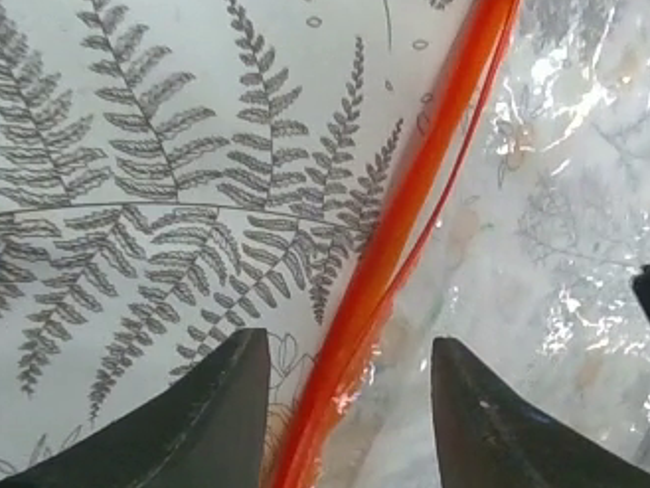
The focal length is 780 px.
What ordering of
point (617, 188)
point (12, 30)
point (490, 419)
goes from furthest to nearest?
1. point (617, 188)
2. point (12, 30)
3. point (490, 419)

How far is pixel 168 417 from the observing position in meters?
0.099

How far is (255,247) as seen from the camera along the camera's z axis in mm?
196

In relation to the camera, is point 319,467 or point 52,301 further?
point 319,467

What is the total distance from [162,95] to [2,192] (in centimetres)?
3.8

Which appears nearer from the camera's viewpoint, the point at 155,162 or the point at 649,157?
the point at 155,162

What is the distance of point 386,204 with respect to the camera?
221 mm

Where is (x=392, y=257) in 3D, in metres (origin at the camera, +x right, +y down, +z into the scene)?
(0.020, 0.004, 0.226)

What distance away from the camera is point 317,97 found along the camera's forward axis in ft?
0.633

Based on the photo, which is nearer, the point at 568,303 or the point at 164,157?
the point at 164,157

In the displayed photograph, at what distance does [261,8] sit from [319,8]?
17 millimetres

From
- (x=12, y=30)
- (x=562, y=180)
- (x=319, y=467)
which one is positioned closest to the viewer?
(x=12, y=30)

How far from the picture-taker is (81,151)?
15.9cm

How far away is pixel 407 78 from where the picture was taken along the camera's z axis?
0.692 ft

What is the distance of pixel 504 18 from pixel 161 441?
17.3 centimetres

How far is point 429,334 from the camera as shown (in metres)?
0.254

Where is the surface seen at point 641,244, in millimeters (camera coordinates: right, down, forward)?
(137, 0, 331)

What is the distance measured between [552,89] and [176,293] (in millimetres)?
144

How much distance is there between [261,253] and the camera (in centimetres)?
19.8

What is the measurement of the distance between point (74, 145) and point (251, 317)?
67 mm

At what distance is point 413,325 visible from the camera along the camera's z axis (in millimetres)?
247

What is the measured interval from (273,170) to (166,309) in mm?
42

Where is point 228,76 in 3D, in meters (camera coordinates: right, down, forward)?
(-0.021, -0.038, 0.175)
